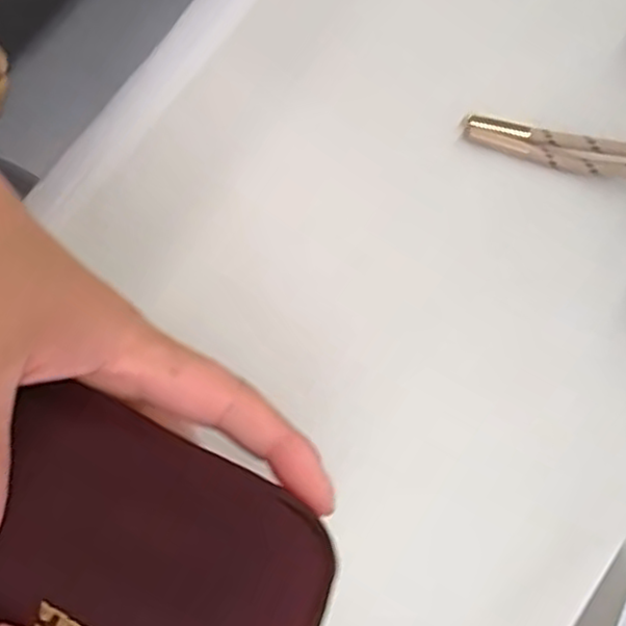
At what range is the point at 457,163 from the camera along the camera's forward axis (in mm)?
297

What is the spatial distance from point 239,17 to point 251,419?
176 millimetres

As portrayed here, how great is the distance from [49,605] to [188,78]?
0.702ft

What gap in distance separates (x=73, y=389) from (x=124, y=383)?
1.5cm

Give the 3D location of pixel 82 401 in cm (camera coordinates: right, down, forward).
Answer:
(-6.5, 2.5, 19.8)

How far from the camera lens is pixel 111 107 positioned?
314mm

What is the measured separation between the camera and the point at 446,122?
11.75 inches

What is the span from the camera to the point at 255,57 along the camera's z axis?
11.70 inches

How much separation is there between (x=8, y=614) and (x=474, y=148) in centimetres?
23.4

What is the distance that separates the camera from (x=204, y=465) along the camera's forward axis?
0.199 metres

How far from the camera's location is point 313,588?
7.41 inches

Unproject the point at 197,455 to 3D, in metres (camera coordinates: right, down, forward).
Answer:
(-0.033, 0.041, 0.201)

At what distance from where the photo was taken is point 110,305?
0.201 metres

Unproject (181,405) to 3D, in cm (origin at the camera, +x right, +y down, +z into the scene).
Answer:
(-3.8, 2.6, 20.1)

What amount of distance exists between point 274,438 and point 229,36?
0.580ft

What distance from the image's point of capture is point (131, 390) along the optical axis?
199 mm

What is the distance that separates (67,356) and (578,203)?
20.4 centimetres

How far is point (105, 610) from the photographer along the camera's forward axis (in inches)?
7.01
